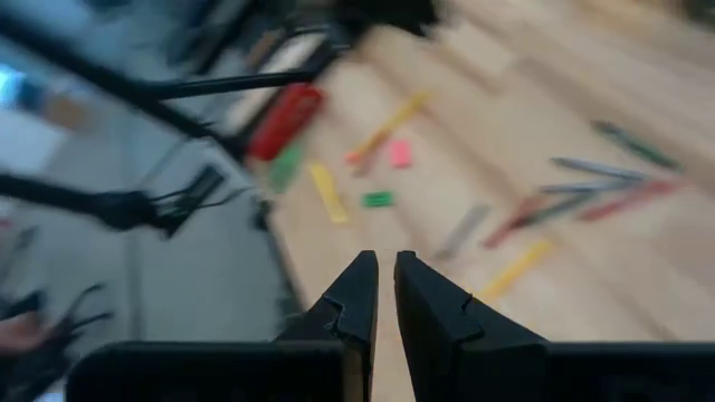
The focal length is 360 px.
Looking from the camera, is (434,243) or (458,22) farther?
(458,22)

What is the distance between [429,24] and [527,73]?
0.867 feet

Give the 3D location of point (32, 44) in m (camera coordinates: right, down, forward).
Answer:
(-0.446, -0.222, 0.498)

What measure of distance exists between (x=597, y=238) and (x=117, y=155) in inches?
171.28

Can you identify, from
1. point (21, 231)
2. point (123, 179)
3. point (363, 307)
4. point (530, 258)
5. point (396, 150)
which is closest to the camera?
point (363, 307)

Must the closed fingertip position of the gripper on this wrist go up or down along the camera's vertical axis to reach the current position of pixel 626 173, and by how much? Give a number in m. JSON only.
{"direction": "up", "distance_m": 0.050}

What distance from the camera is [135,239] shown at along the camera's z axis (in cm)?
283.8

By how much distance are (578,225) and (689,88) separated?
0.582 feet

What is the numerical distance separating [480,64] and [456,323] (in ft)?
1.78

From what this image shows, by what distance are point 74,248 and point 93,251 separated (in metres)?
0.49

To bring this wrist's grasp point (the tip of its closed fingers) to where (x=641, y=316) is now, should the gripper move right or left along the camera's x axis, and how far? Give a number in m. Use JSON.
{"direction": "right", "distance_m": 0.254}

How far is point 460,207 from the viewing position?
1.534 feet

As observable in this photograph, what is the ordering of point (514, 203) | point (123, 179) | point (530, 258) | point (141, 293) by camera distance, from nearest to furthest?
point (530, 258) → point (514, 203) → point (141, 293) → point (123, 179)

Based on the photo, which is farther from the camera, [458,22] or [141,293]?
[141,293]

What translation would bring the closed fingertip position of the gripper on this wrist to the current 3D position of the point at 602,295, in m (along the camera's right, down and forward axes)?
(0.233, 0.071, 0.242)

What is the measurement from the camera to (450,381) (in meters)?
0.07

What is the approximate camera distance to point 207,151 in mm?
717

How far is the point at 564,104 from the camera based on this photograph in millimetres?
437

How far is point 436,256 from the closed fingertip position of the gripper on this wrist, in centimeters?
37.0

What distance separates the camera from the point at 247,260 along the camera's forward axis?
6.471 feet

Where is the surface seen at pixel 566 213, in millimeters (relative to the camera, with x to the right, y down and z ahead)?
(233, 11, 394)

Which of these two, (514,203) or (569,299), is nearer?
(569,299)

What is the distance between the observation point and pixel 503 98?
0.49 m

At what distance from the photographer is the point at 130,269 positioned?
8.919 feet

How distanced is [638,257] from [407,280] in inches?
14.42

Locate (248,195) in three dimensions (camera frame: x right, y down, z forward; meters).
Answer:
(-0.215, -0.016, 0.735)

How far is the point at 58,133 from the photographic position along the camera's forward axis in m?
4.51
